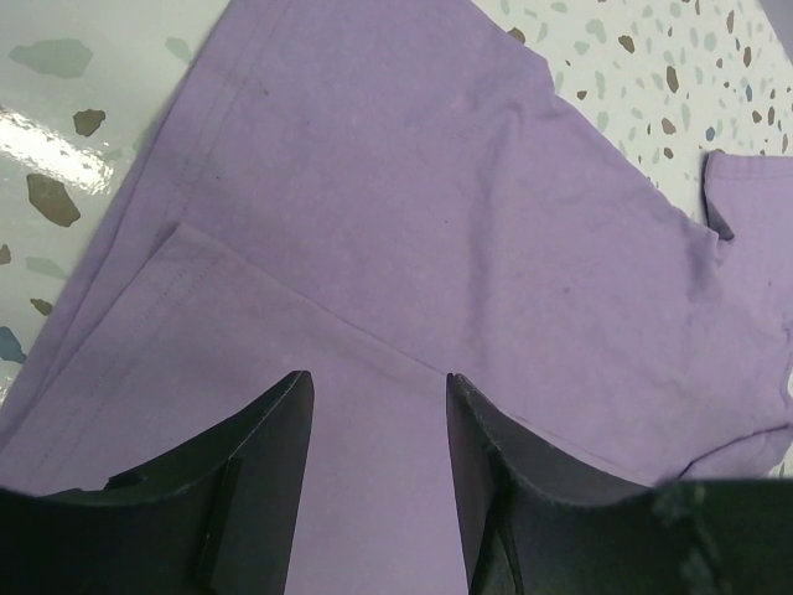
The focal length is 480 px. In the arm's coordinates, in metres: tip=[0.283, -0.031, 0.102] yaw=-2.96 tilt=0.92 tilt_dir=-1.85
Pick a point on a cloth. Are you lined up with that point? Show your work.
Cloth: at (434, 186)
Spot straight below the gripper: (283, 344)
Offset right in the image ≈ 0.086 m
Offset up in the image ≈ 0.083 m
Image right, in the arm's axes = (cos(yaw), sin(yaw)) = (cos(-2.96), sin(-2.96)) = (-0.984, -0.181)
Image up, in the arm's axes = (-sin(yaw), cos(yaw)) = (0.181, -0.984)
Move = offset right × image right + offset up × image up = 0.086 × (-0.984, -0.181) + 0.083 × (0.181, -0.984) = (-0.070, -0.097) m
New position = tip + move = (0.283, -0.031) + (-0.070, -0.097) = (0.213, -0.128) m
Length of the move = √((-0.070)² + (-0.097)²) = 0.120 m
Lined up (within 0.02 m)? 0.120 ≥ 0.02, so no
